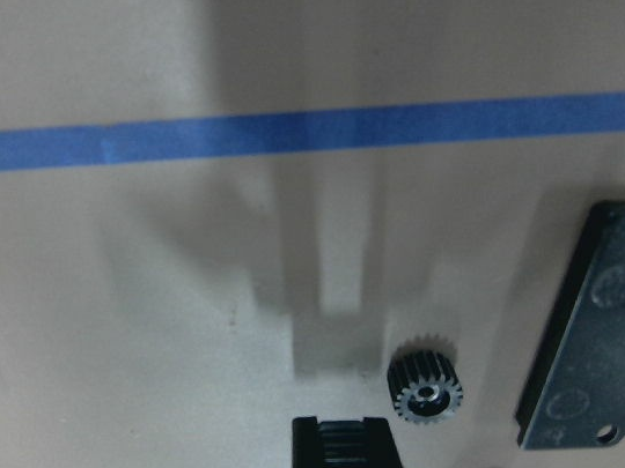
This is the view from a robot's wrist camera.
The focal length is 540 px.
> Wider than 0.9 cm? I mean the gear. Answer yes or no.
Yes
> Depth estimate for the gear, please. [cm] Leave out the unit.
16.2
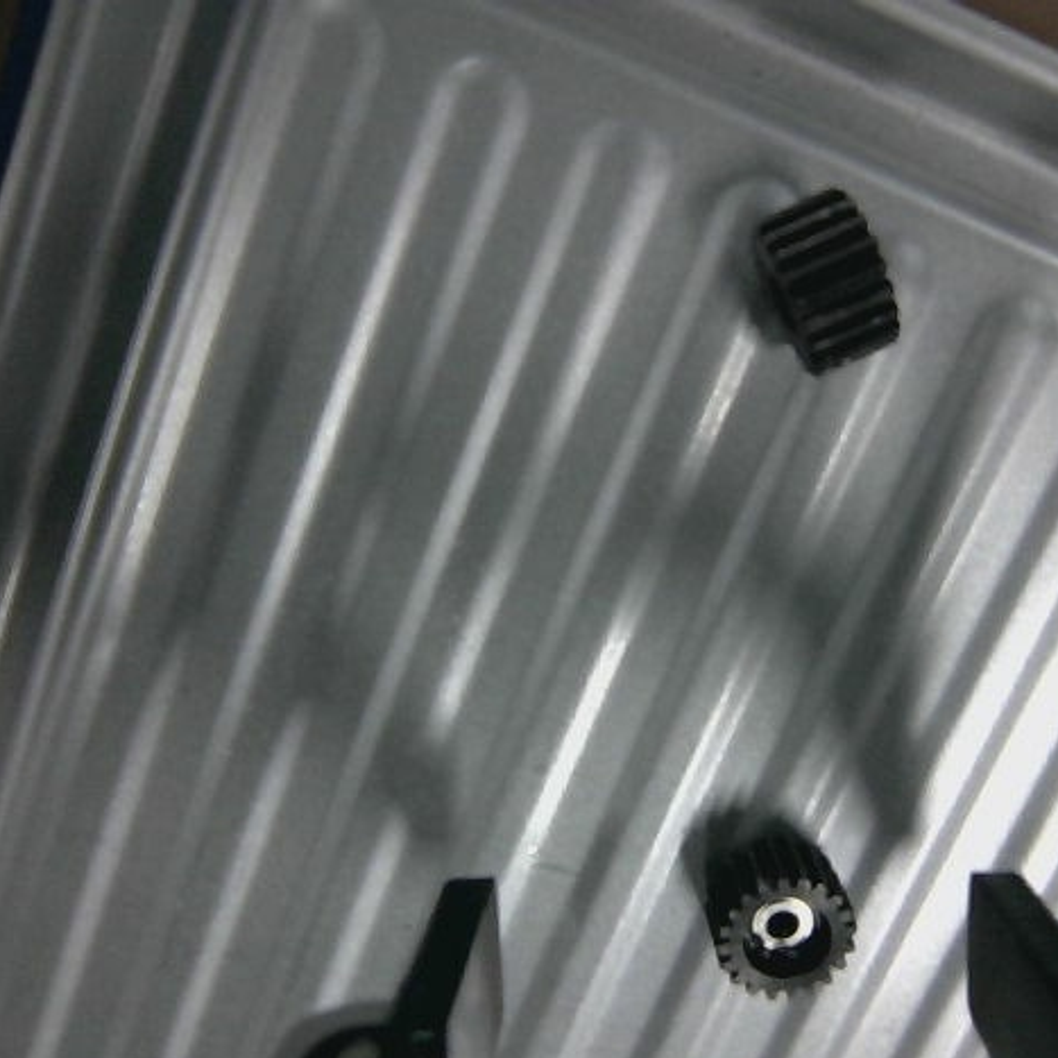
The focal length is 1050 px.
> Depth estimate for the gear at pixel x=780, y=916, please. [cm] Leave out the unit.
16.1
